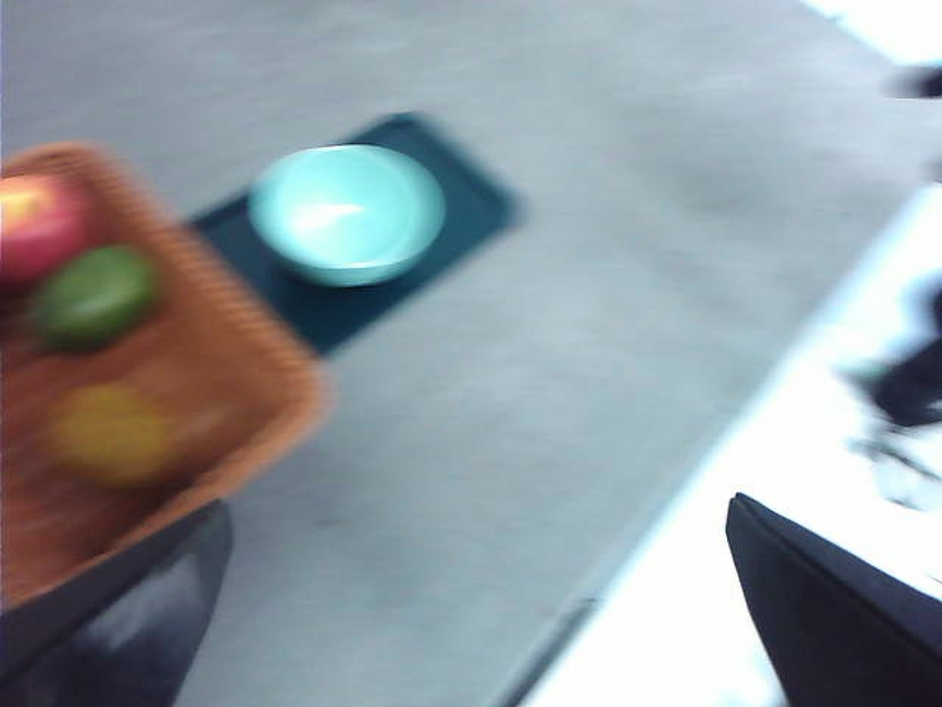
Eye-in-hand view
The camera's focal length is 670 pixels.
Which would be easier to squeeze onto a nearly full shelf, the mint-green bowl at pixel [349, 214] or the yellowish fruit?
the yellowish fruit
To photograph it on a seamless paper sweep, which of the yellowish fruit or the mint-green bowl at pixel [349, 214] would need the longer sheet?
the mint-green bowl
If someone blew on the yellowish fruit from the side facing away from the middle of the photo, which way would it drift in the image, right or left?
right
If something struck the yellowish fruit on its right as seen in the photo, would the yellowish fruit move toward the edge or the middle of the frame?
the edge
